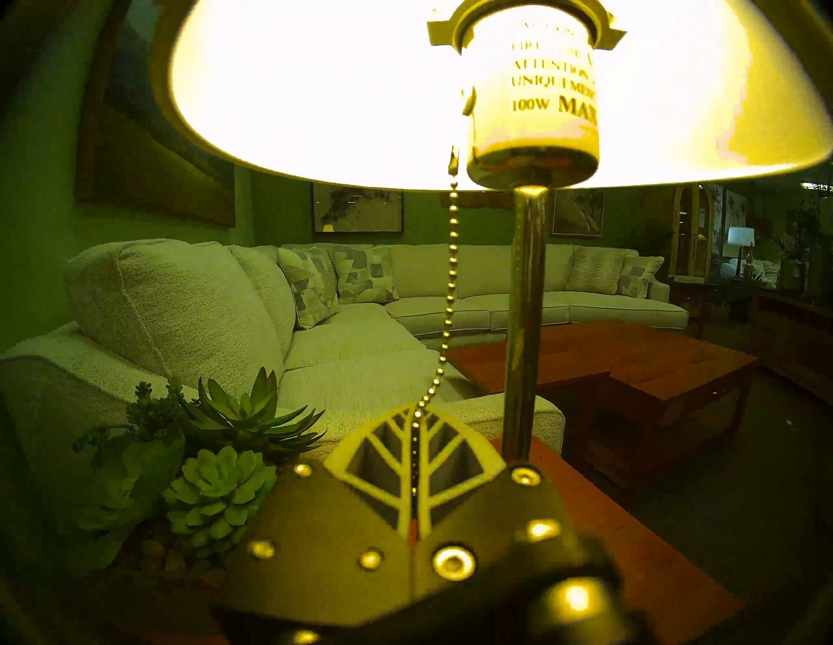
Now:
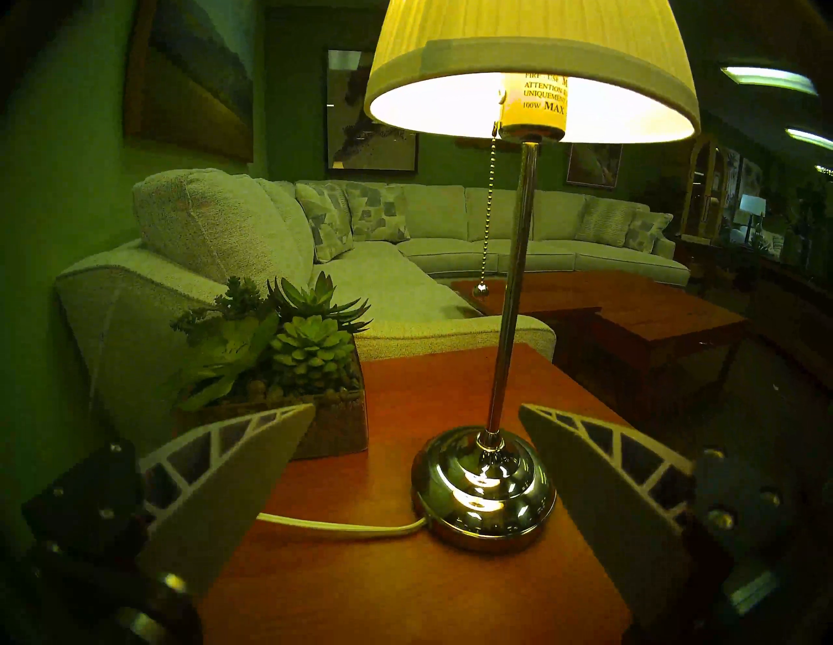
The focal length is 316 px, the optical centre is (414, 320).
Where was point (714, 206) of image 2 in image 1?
[701, 243]
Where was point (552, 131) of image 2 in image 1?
[574, 158]
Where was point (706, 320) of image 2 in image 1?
[716, 366]
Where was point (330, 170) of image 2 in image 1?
[317, 234]
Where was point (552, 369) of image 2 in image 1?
[562, 465]
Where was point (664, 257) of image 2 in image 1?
[660, 301]
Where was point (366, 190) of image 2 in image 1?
[352, 252]
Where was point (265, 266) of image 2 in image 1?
[214, 350]
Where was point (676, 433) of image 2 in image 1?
[696, 492]
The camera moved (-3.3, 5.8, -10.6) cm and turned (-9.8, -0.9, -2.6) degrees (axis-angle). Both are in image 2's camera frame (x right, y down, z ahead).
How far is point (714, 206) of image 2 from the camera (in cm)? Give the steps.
In image 1: (701, 243)
Lens distortion: too large to triangulate
Depth: about 339.6 cm
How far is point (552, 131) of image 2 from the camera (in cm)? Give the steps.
In image 1: (574, 158)
Lens distortion: too large to triangulate
Depth: about 18.5 cm
